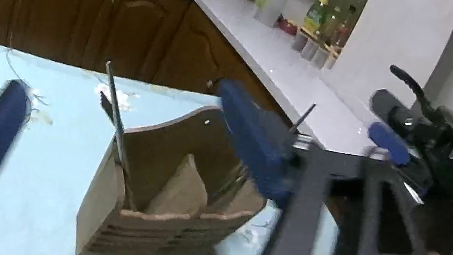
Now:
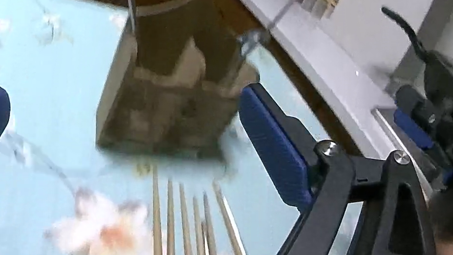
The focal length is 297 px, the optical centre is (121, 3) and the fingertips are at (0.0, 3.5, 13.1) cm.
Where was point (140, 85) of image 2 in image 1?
[128, 222]
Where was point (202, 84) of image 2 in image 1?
[201, 215]
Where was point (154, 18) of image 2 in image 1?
[145, 135]
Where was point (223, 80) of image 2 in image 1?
[223, 200]
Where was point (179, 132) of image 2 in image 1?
[170, 248]
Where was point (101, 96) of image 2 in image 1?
[82, 202]
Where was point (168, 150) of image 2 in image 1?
out of view
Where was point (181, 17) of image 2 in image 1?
[180, 134]
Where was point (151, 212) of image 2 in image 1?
out of view
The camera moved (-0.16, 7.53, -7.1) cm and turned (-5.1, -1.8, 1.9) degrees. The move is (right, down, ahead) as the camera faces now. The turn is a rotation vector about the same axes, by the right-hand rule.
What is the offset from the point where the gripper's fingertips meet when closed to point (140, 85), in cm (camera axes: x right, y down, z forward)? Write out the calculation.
Same point in image 1: (128, 222)
Lens distortion: too large to triangulate
Depth ≈ 26.7 cm
Right of the camera ≈ 1.7 cm
Down from the camera ≈ 7.6 cm
From the fingertips = (right, down, depth) - fingertips = (1.7, 7.6, 26.7) - (0.0, 3.5, 13.1) = (1.7, 4.1, 13.6) cm
If I closed now, would that point be between the fingertips? no
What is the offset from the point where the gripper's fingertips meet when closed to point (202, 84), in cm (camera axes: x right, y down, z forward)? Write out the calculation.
Same point in image 1: (201, 215)
Lens distortion: too large to triangulate
Depth ≈ 27.6 cm
Right of the camera ≈ 7.9 cm
Down from the camera ≈ 7.9 cm
From the fingertips = (right, down, depth) - fingertips = (7.9, 7.9, 27.6) - (0.0, 3.5, 13.1) = (7.9, 4.4, 14.5) cm
If I closed now, would that point be between the fingertips? no
